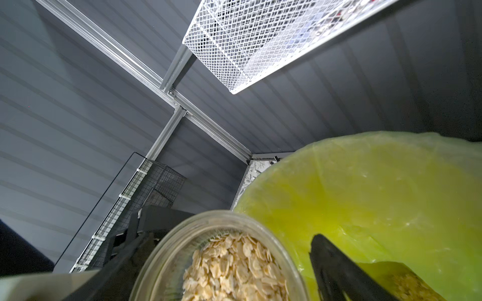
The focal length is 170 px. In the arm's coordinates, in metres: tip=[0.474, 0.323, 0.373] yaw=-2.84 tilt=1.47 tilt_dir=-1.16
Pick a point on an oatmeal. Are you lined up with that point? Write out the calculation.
Oatmeal: pixel (235, 266)
Spot straight below the gripper: (234, 244)
Error right in the image ≈ -0.008 m
Error up in the image ≈ -0.006 m
Image right, in the arm's axes = (cos(yaw), sin(yaw)) = (cos(-2.84), sin(-2.84)) = (-0.955, -0.297)
Image up, in the arm's axes = (-sin(yaw), cos(yaw)) = (0.297, -0.955)
Move = error right × image right + error up × image up = -0.008 × (-0.955, -0.297) + (-0.006) × (0.297, -0.955) = (0.006, 0.008) m
Goal = tip + move = (0.474, 0.323) + (0.006, 0.008) = (0.480, 0.331) m
Distance to move = √(0.006² + 0.008²) = 0.010 m
Lined up (within 0.02 m)? 0.010 < 0.02, so yes
